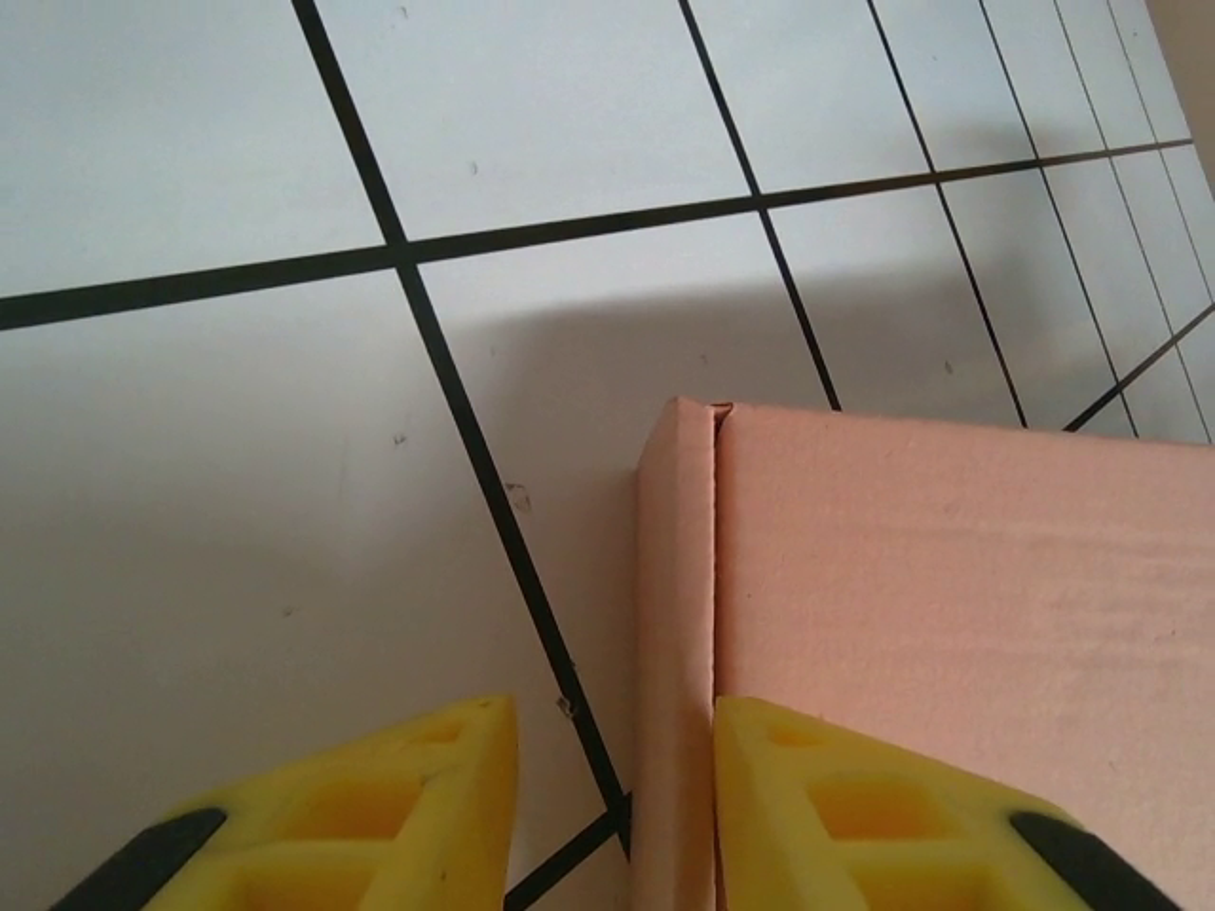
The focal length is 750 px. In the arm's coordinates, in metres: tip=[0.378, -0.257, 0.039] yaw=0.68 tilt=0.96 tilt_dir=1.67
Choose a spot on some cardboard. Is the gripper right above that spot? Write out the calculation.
Cardboard: at (984, 598)
Where the gripper would land: (496, 724)
Error right in the image ~ 0.059 m
Error up in the image ~ 0.018 m
Image right, in the arm's axes = (cos(yaw), sin(yaw)) = (cos(0.68), sin(0.68)) = (0.778, 0.629)
Image up, in the arm's axes = (-sin(yaw), cos(yaw)) = (-0.629, 0.778)
Move = error right * image right + error up * image up = 0.059 * (0.778, 0.629) + 0.018 * (-0.629, 0.778) = (0.035, 0.051) m
New position = tip + move = (0.378, -0.257) + (0.035, 0.051) = (0.413, -0.206) m
Distance to move = sqrt(0.035**2 + 0.051**2) = 0.062 m
Lined up (within 0.02 m)? 0.062 >= 0.02, so no
